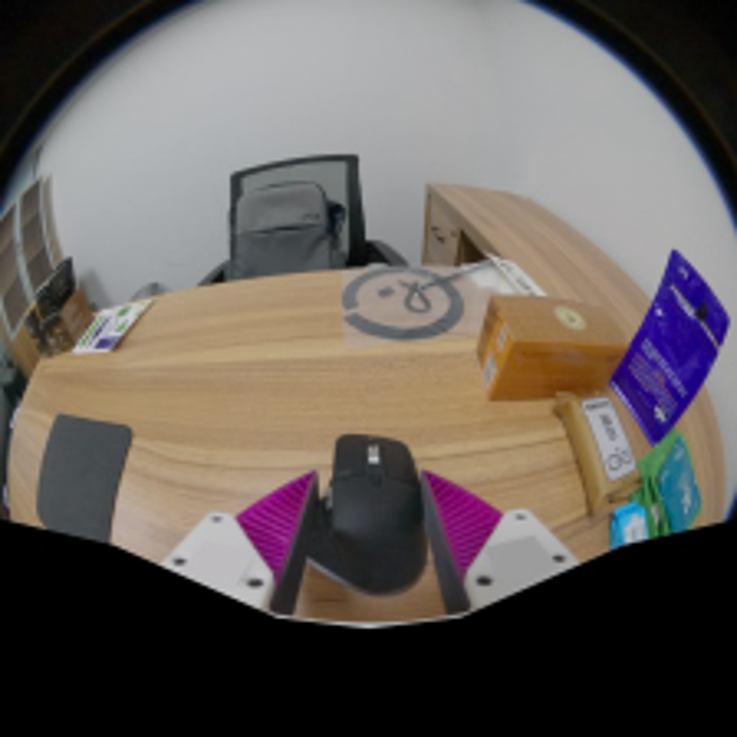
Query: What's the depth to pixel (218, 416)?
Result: 24.9 centimeters.
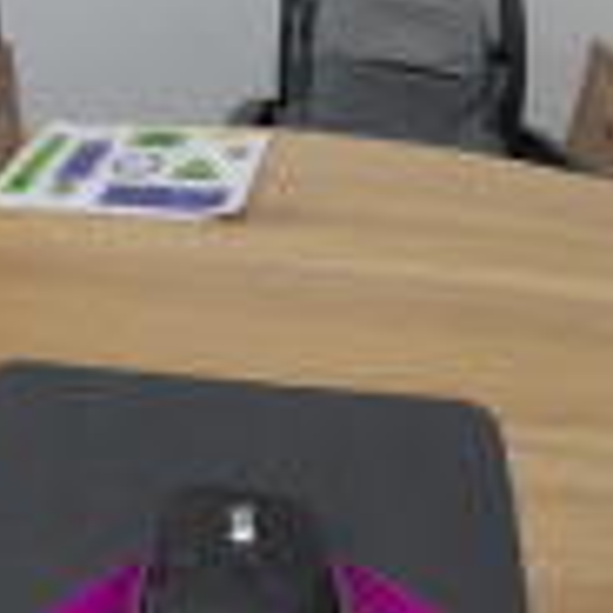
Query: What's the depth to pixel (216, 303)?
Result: 32.1 centimeters.
